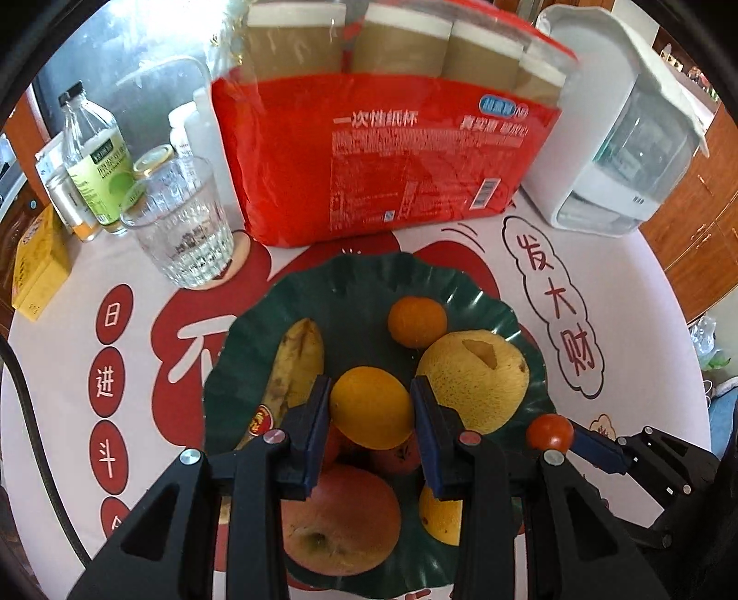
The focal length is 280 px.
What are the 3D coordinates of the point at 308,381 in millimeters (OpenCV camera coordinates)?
(-33, 39, 156)

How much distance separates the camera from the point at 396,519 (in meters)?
0.12

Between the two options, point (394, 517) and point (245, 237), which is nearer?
point (394, 517)

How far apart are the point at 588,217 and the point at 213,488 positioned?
1.481 ft

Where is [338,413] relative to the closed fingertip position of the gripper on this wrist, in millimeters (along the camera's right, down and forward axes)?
(-11, 4, -26)

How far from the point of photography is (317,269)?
0.660 feet

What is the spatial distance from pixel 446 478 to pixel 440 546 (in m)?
0.13

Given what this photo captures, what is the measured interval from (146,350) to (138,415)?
0.06 m

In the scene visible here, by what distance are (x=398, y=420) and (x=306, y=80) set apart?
16.5 cm

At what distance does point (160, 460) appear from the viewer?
146mm

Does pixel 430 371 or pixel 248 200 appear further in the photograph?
pixel 248 200

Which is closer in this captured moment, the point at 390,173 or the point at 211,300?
the point at 390,173

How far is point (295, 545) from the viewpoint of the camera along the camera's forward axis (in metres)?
0.10

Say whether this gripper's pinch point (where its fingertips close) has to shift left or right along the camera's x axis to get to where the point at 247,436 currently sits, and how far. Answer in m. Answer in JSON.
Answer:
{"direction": "left", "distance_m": 0.065}

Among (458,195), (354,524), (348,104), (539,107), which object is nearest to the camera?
(354,524)

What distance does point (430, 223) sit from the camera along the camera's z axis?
26.8 cm

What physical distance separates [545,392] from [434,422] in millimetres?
145

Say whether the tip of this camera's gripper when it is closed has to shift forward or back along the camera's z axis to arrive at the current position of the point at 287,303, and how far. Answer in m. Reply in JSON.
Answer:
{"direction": "forward", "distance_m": 0.059}

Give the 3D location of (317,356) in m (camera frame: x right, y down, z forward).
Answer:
(-0.030, 0.026, 0.168)

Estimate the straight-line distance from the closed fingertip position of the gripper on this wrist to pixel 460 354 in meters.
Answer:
0.05

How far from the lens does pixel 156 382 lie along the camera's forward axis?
17.2cm

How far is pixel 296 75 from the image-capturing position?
0.10 metres

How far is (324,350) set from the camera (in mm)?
177

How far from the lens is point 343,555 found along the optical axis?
9.4cm

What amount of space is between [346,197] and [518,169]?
0.554 ft

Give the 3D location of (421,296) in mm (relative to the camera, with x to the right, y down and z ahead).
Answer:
(41, -13, 209)

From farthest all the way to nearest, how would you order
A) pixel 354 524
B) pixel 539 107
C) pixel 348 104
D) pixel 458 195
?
1. pixel 458 195
2. pixel 539 107
3. pixel 348 104
4. pixel 354 524
